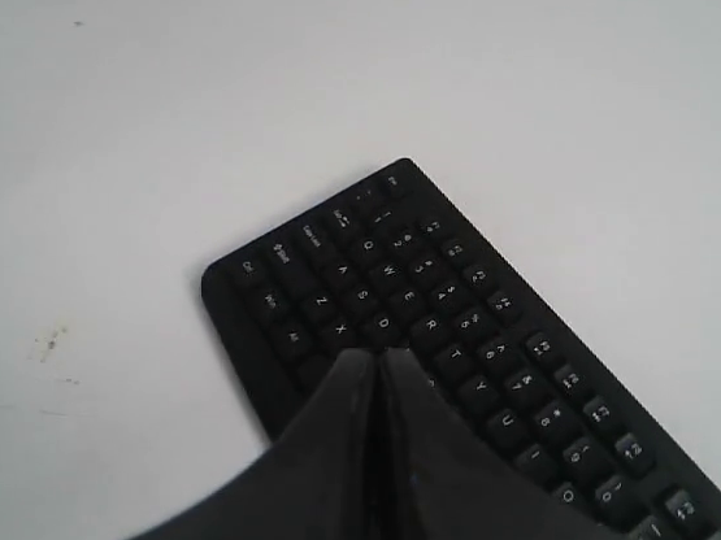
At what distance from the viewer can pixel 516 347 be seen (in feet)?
1.012

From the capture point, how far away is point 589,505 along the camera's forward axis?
26.9cm

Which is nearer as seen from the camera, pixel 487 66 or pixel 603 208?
pixel 603 208

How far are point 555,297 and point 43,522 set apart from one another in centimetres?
26.8

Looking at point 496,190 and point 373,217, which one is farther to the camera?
point 496,190

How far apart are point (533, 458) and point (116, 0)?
17.33 inches

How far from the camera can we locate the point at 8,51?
0.460m

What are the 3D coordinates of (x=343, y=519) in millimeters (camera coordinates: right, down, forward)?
(-2, 24, 62)

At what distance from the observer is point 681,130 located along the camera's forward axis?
0.404m

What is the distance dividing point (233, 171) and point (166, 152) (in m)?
0.047

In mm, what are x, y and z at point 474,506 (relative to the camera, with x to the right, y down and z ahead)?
(11, 24, 65)

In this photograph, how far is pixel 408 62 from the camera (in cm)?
44.5

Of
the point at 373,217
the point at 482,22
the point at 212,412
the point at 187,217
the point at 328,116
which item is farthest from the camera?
the point at 482,22

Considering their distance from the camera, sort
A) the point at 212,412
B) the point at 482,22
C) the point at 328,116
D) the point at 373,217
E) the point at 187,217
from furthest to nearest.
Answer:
the point at 482,22 → the point at 328,116 → the point at 187,217 → the point at 373,217 → the point at 212,412

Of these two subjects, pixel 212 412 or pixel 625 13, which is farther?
pixel 625 13

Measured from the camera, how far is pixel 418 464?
7.6cm

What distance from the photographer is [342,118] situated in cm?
41.8

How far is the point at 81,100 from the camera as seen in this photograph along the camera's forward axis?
1.415ft

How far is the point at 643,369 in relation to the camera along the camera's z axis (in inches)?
12.66

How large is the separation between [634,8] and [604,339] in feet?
0.914

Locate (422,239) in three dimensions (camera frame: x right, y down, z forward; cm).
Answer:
(3.4, -1.6, 34.3)

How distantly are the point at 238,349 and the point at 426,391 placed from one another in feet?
0.771

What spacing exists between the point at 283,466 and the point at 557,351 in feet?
0.821
